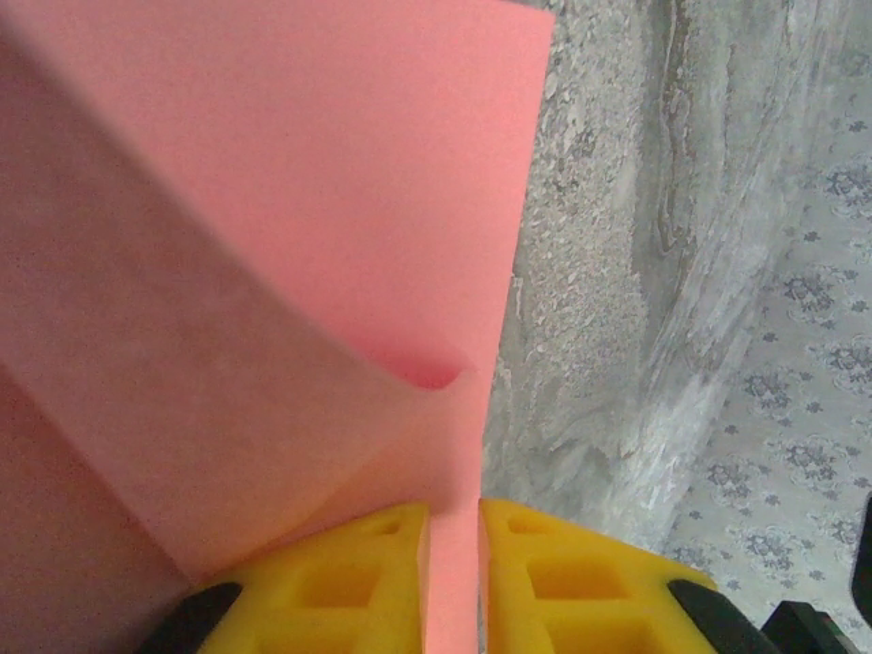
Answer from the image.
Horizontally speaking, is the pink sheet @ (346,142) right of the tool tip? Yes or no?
no
